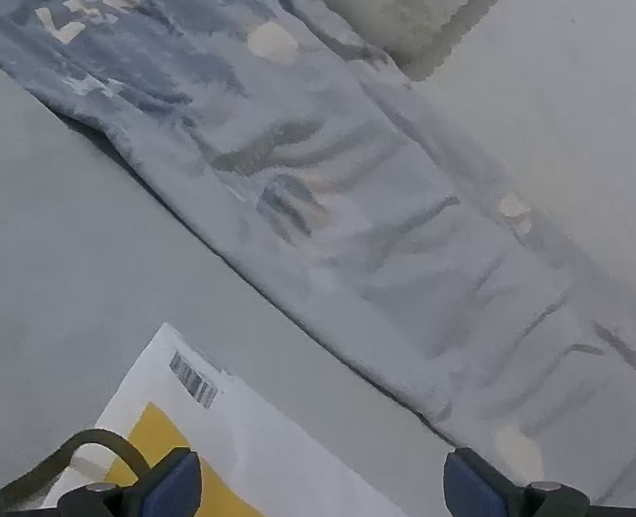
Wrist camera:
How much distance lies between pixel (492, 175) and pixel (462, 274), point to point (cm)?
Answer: roughly 39.4 cm
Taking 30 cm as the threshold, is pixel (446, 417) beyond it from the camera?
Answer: yes
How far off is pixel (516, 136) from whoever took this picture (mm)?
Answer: Roughly 1230 mm.
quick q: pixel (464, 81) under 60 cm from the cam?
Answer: no
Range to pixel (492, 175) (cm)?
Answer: I'd say 110.1 cm.
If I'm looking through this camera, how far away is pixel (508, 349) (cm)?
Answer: It's roughly 78.8 cm from the lens.
